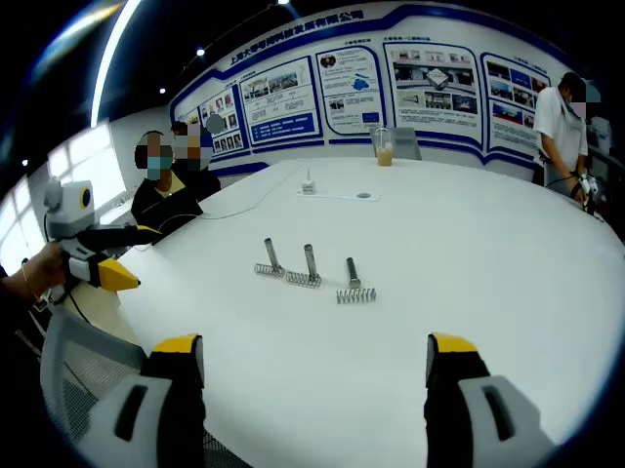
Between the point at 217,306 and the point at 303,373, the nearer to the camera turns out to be the point at 303,373.
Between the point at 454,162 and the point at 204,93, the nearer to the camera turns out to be the point at 454,162.
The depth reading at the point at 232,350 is 21.2 cm.
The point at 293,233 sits 43.3 cm from the camera.
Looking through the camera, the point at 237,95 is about 230.0 cm away.
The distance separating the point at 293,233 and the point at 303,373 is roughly 29.7 cm.
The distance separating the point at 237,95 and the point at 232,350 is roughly 327.3 cm.
